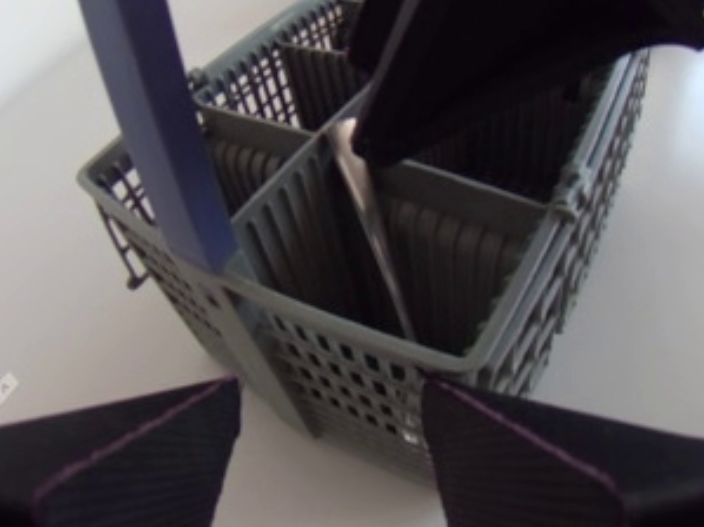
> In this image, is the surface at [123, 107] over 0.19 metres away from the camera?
no
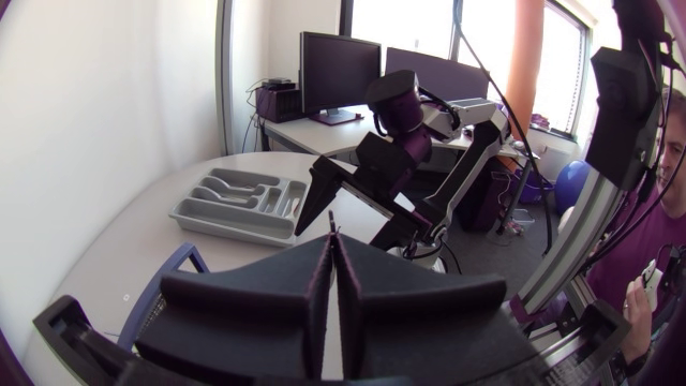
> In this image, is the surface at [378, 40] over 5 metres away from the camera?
no
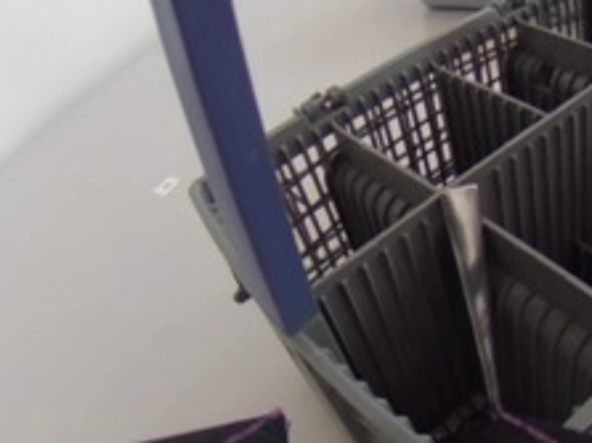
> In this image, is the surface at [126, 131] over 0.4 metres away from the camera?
yes
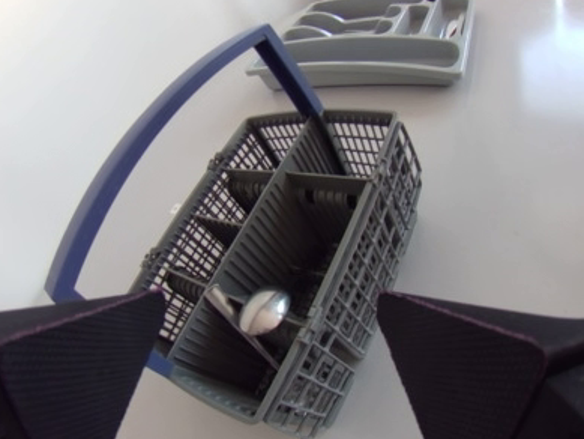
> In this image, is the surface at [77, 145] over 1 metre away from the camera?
no
